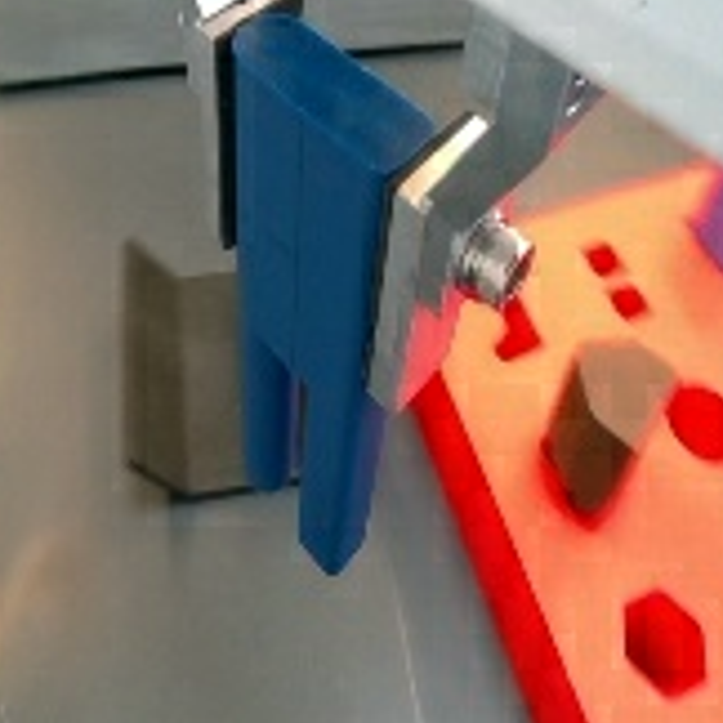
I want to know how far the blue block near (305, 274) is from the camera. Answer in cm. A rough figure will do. From the viewpoint of this photo, the blue block near (305, 274) is 13 cm away.
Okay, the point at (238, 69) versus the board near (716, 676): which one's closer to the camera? Looking at the point at (238, 69) and the board near (716, 676), what sits nearer the lens is the point at (238, 69).
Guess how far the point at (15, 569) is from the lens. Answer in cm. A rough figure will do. From where the picture was taken, the point at (15, 569) is about 34 cm away.
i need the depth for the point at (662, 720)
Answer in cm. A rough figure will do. In this image, the depth of the point at (662, 720) is roughly 28 cm.
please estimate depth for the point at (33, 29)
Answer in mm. Along the camera's viewing axis, the point at (33, 29) is 520 mm out.
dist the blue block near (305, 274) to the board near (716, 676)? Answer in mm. The segment joining the blue block near (305, 274) and the board near (716, 676) has a length of 249 mm.
